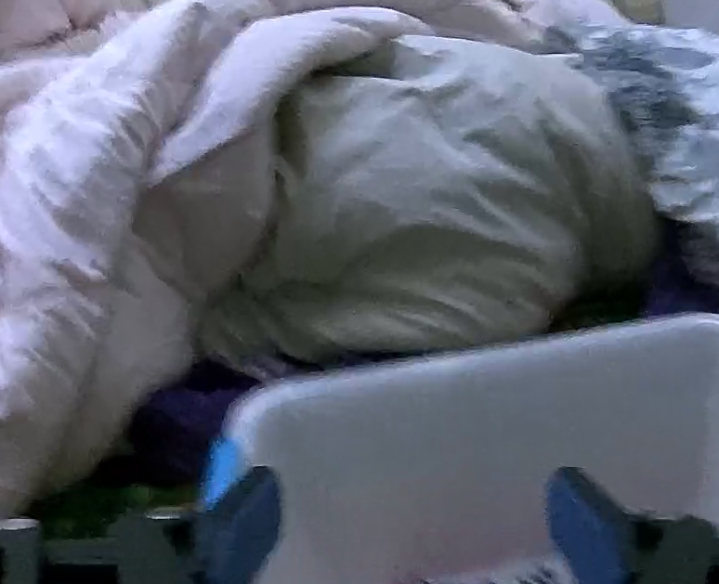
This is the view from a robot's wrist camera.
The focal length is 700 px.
camera-to-spot at pixel (689, 338) distance (cm): 33
distance from camera to the spot at pixel (206, 216) (cm): 48
the spot at pixel (537, 253) distance from viewpoint (cm): 54
